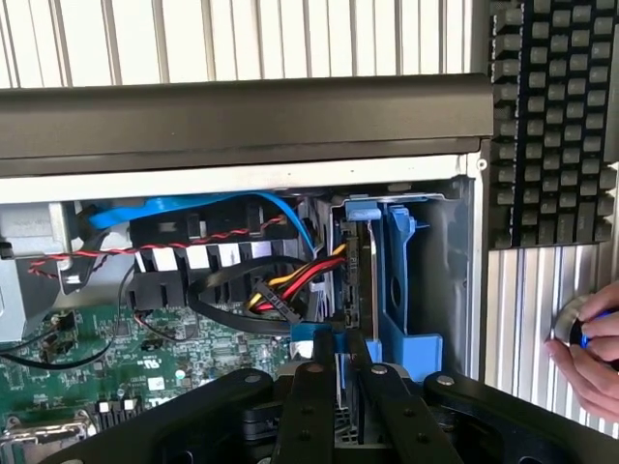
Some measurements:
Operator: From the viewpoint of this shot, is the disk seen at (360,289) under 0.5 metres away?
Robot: Yes.
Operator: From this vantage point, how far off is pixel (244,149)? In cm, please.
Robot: The depth is 16.6 centimetres.
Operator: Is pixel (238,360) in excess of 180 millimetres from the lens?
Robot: Yes.
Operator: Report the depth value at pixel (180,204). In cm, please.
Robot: The depth is 17.5 centimetres.
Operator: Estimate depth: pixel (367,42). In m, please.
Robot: Close to 0.333 metres.
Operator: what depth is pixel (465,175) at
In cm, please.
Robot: Roughly 18.0 centimetres.
